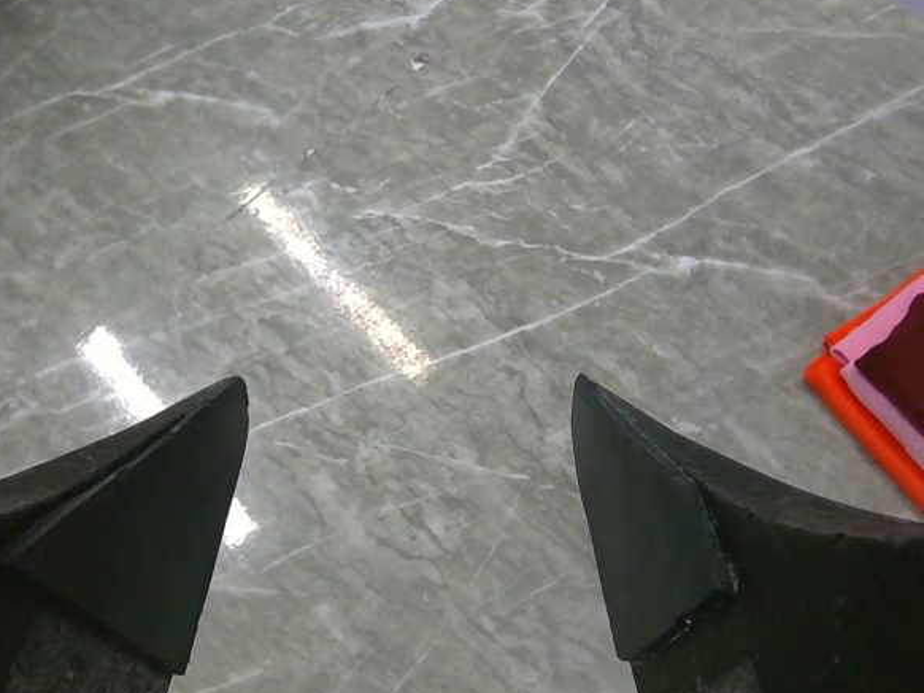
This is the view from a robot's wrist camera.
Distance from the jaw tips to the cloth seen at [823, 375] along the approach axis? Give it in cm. It's 12.3 cm.
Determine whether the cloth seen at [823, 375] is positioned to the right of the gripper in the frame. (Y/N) Y
